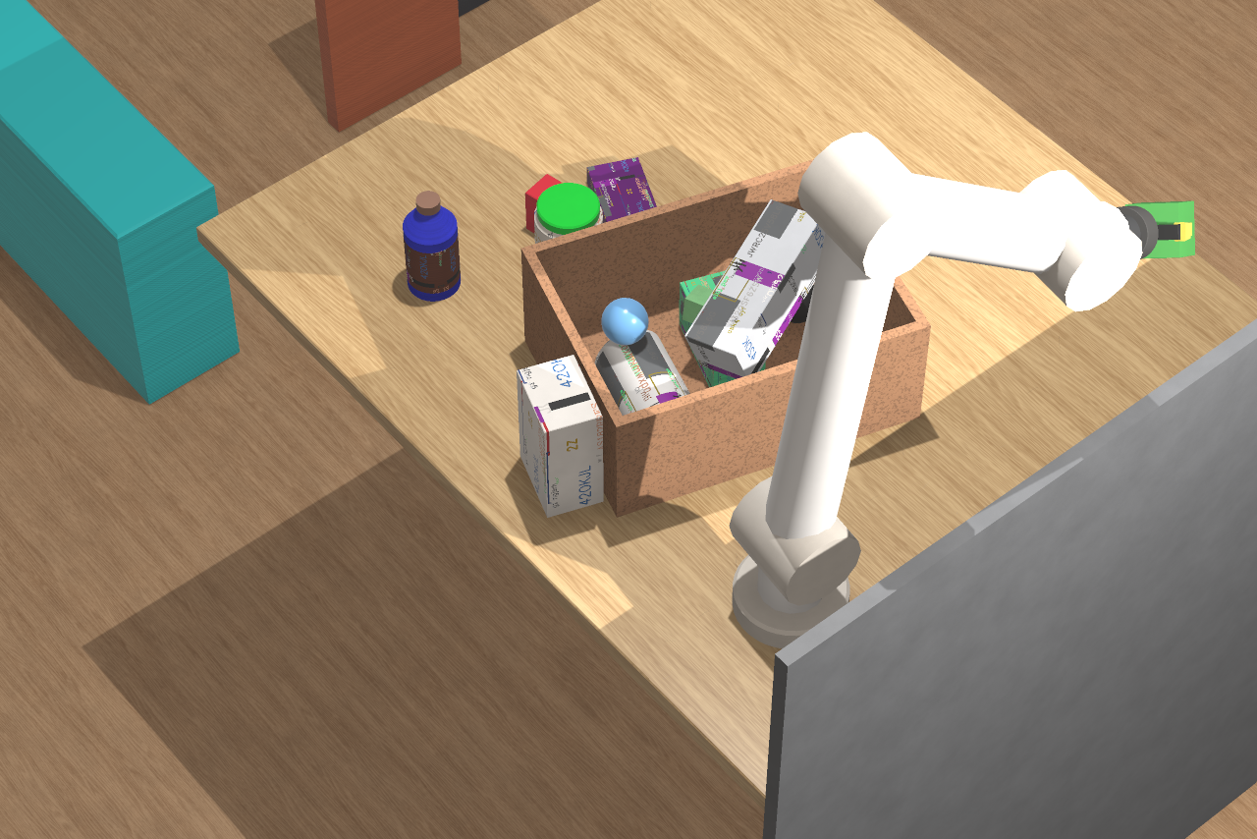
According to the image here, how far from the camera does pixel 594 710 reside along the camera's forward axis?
4.452m

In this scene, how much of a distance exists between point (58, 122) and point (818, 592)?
183.7cm

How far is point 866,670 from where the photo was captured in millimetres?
3182

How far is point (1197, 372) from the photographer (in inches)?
129.62

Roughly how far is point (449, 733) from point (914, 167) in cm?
114.7

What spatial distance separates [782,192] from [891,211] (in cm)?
76.0

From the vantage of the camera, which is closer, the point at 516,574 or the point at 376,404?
the point at 376,404

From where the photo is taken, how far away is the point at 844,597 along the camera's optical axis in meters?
3.423

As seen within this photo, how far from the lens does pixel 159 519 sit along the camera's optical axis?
4679 mm

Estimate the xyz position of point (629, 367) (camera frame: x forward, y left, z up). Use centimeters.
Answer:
(357.4, -0.2, 6.2)

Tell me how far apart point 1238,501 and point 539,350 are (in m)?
0.868

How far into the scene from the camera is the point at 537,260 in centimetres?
357.0

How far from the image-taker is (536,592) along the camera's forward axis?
180.67 inches

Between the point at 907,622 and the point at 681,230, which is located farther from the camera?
the point at 681,230

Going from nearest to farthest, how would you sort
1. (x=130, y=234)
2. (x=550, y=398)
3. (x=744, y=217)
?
(x=550, y=398) < (x=744, y=217) < (x=130, y=234)

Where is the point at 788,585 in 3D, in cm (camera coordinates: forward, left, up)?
(330.8, -17.7, -18.3)

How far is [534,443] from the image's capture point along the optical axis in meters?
3.488
